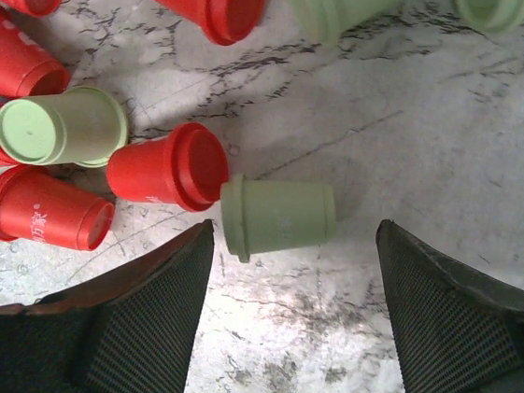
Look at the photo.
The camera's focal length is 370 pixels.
Please work out how wide the red pod near (179,169) is.
A) 4.5 cm B) 2.9 cm

B

depth of the red pod near (179,169)
A) 13.8 cm B) 8.4 cm C) 5.1 cm

A

How long is the red pod near (179,169) in reality?
A) 8.9 cm B) 4.9 cm

B

